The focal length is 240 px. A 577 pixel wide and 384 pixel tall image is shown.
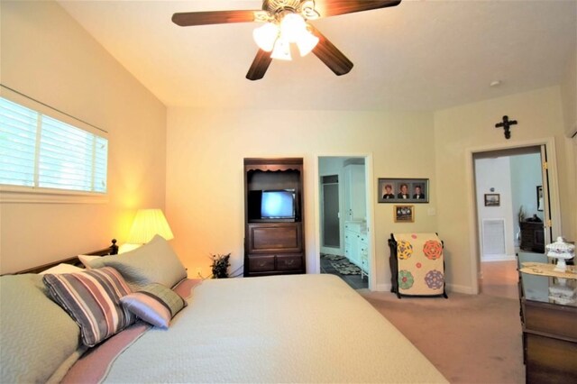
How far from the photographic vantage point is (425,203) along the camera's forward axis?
3.62 m

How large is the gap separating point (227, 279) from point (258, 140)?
211 cm

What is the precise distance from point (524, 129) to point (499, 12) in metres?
2.03

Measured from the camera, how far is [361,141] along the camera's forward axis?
362 centimetres

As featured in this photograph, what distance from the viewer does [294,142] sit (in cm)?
352

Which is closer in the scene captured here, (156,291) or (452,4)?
(156,291)

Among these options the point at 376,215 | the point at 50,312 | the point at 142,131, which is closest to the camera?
the point at 50,312

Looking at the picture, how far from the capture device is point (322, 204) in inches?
247

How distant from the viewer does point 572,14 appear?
1.79 metres

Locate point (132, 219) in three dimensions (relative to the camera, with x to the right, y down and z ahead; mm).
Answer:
(-1658, 293, 2516)

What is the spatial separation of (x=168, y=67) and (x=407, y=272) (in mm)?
3790

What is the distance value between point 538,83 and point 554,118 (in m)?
0.49

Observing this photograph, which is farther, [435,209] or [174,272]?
[435,209]

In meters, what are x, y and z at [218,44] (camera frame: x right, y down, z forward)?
(-0.61, -1.29, 2.07)

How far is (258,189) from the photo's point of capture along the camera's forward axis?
3.39 meters

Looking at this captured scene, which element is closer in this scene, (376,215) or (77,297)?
(77,297)

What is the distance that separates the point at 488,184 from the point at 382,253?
3.67 meters

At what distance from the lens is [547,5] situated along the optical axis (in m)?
1.71

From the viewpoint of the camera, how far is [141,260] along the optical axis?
61.6 inches

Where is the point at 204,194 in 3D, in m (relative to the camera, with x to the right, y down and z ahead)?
(-1.21, 0.03, 3.39)

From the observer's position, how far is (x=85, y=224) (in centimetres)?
188

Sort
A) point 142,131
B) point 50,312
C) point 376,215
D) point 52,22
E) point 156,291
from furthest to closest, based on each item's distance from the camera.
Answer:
point 376,215
point 142,131
point 52,22
point 156,291
point 50,312

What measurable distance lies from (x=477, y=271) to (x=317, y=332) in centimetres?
343
